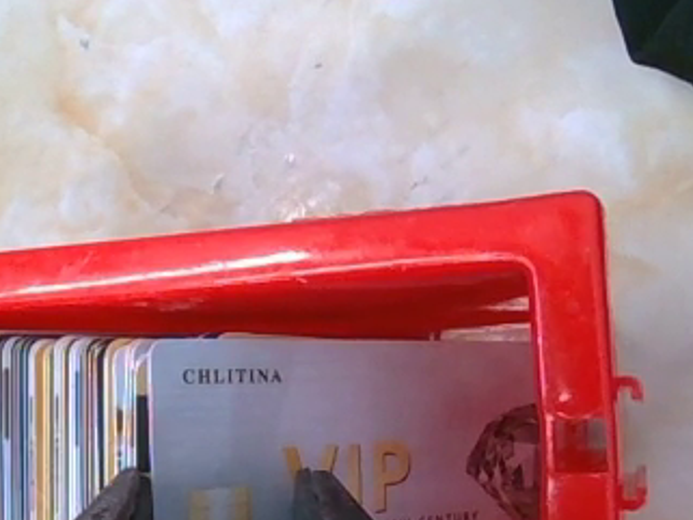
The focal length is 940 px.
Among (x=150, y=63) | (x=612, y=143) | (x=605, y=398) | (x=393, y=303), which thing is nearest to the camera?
(x=605, y=398)

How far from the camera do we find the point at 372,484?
0.482ft

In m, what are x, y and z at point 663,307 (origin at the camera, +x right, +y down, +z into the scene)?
(0.065, 0.010, 0.199)

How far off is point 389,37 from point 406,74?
10mm

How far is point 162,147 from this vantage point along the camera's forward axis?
0.240 meters

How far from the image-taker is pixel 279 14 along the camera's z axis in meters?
0.236

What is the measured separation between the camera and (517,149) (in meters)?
0.213

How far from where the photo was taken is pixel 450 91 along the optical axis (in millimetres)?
220

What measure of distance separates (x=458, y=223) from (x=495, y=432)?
42 mm

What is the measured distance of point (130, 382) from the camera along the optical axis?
0.148 m

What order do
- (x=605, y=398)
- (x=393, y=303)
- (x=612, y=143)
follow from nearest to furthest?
1. (x=605, y=398)
2. (x=393, y=303)
3. (x=612, y=143)

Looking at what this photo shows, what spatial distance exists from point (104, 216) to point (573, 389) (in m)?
0.148

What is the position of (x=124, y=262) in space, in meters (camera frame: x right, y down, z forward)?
(-0.037, 0.000, 0.152)

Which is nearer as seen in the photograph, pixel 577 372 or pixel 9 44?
pixel 577 372

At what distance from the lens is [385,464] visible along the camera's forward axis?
0.149 m

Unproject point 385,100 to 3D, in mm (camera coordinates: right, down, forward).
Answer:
(8, -37, 224)

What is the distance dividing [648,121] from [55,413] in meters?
0.135

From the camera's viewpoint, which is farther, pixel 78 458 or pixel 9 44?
pixel 9 44

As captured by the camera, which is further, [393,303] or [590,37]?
[590,37]

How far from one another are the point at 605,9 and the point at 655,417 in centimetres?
8.8

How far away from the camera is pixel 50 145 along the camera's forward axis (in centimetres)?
25.0

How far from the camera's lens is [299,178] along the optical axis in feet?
0.746
